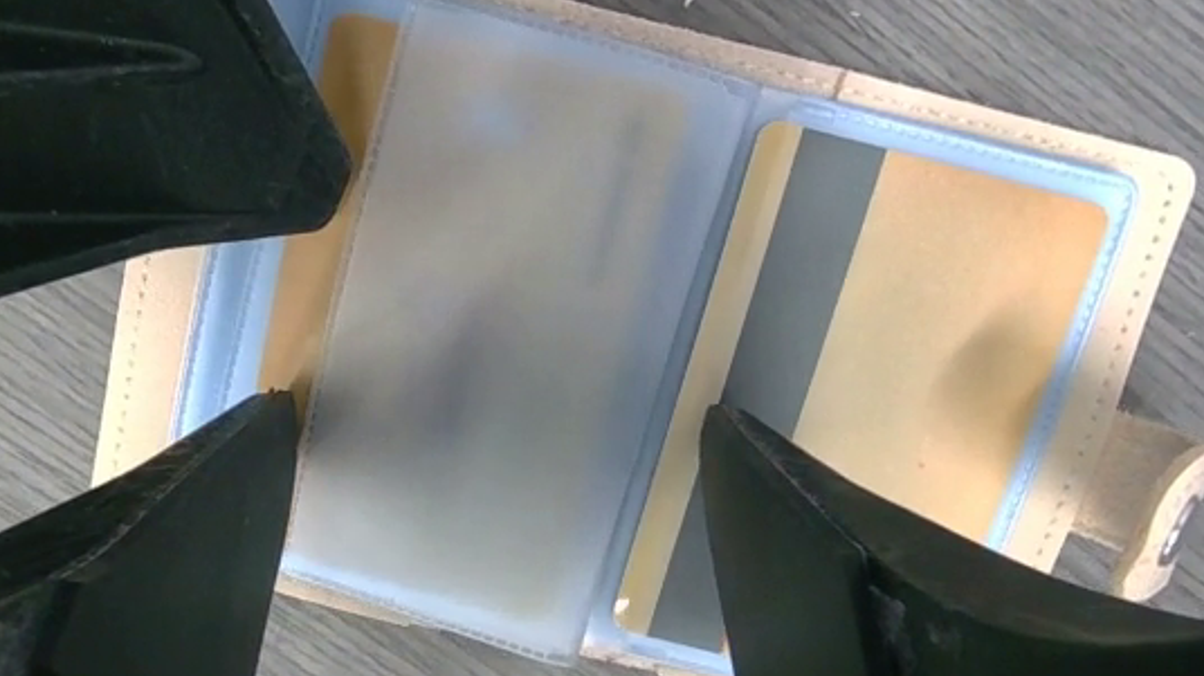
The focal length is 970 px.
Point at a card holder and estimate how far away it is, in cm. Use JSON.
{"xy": [672, 223], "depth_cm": 15.0}
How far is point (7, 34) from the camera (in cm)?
8.9
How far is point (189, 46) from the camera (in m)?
0.103
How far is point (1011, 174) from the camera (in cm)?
14.8
